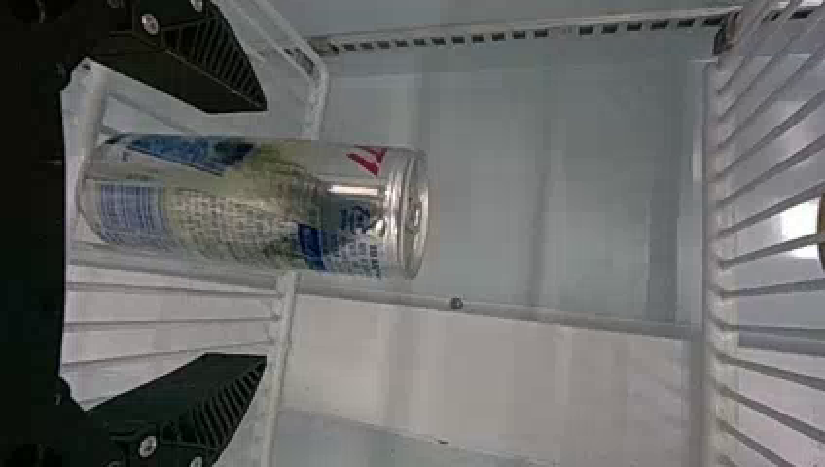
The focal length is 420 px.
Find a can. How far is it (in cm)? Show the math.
Pixel: (251, 209)
Edge pixels: (249, 263), (258, 138)
Span in the image = √((258 - 249)² + (263 - 138)²) = 125 px
Real span ≈ 4.7 cm
Distance = focal length × real span / span in the image = 420 × 4.7 / 125 = 15.8 cm
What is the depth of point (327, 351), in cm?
30.8
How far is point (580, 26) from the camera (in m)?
0.270
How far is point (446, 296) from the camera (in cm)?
30.9
